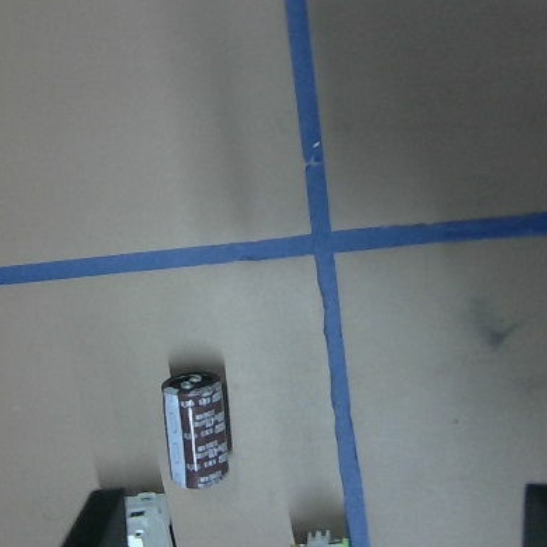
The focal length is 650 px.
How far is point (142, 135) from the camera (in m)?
0.324
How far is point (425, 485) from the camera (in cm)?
34.0
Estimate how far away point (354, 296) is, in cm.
32.7
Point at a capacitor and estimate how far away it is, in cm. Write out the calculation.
Pixel: (197, 428)
Edge pixels: (192, 362), (201, 489)
Size in pixels = sqrt((201 - 192)**2 + (489 - 362)**2) = 127 px
Real size ~ 6.4 cm
Depth = focal length * real size / size in pixels = 650 * 6.4 / 127 = 32.8 cm
